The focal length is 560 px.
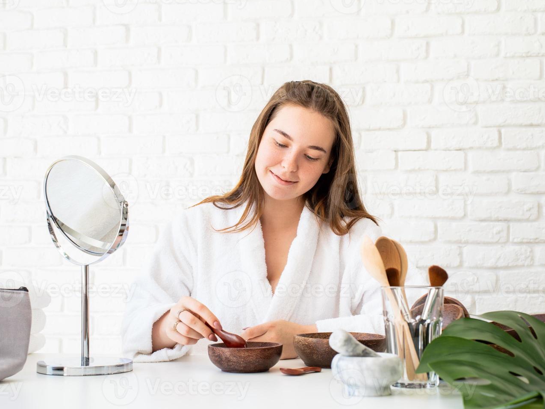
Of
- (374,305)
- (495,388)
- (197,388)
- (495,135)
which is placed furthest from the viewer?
(495,135)

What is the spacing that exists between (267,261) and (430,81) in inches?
36.2

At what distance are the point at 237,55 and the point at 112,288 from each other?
992 millimetres

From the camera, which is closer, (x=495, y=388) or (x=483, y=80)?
(x=495, y=388)

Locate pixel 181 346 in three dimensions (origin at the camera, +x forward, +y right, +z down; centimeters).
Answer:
(111, -18, 28)

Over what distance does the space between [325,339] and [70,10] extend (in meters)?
1.82

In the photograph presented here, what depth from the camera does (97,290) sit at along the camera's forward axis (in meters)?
2.11

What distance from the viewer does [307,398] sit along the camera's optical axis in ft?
2.37

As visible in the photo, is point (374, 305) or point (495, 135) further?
point (495, 135)

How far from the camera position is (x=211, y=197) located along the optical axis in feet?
5.44

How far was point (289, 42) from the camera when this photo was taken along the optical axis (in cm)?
208

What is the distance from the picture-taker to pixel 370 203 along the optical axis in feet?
6.55

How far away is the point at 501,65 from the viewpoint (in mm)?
1995

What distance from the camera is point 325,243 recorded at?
163cm

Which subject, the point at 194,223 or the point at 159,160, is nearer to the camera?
the point at 194,223

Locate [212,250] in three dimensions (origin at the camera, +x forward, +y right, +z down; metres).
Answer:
(1.58, -0.17, 0.13)

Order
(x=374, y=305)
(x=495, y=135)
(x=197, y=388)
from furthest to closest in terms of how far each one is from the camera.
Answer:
1. (x=495, y=135)
2. (x=374, y=305)
3. (x=197, y=388)

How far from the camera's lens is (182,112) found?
2104 mm

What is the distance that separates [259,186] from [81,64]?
3.32ft

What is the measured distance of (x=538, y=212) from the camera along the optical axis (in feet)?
6.38

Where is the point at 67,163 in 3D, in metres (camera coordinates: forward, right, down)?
(1.00, -0.37, -0.07)

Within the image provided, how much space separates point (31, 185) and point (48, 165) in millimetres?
100

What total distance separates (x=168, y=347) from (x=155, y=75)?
1.29 m
